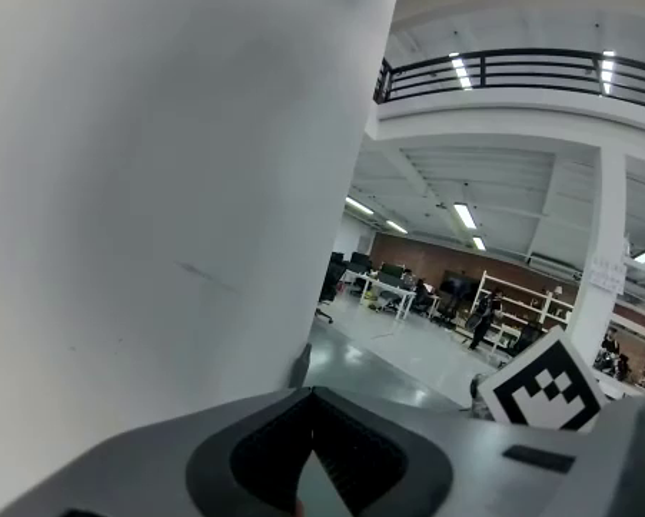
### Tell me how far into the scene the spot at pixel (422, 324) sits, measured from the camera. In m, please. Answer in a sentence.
Seen from the camera, the spot at pixel (422, 324) lies at a depth of 5.32 m.

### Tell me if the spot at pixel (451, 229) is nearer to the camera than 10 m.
yes

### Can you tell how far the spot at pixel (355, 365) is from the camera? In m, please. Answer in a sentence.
The estimated depth of the spot at pixel (355, 365) from the camera is 1.83 m.

